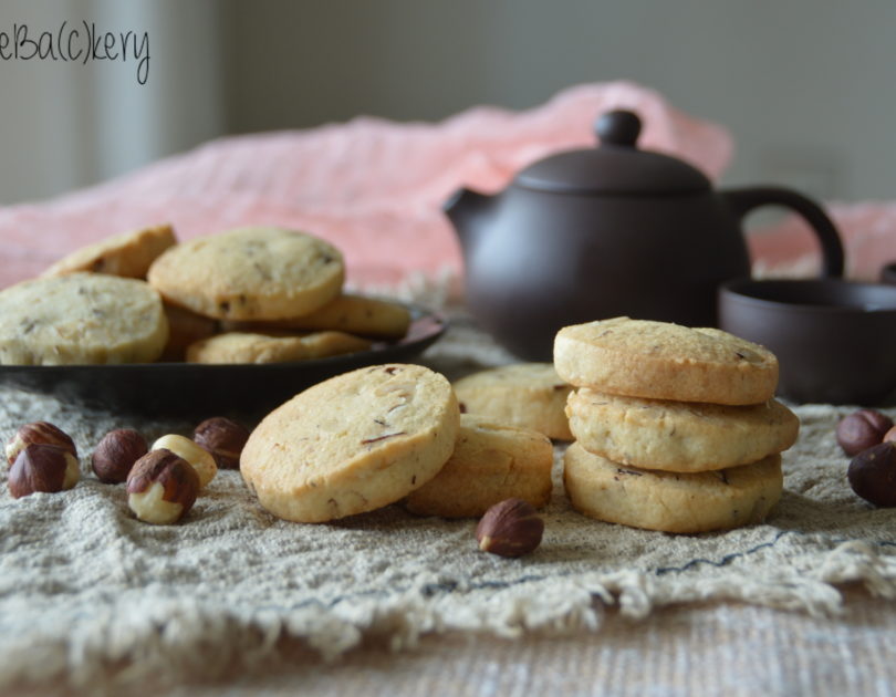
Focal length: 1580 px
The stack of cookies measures 0.05 meters across.
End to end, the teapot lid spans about 0.06 meters.
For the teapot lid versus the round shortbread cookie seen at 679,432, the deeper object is the teapot lid.
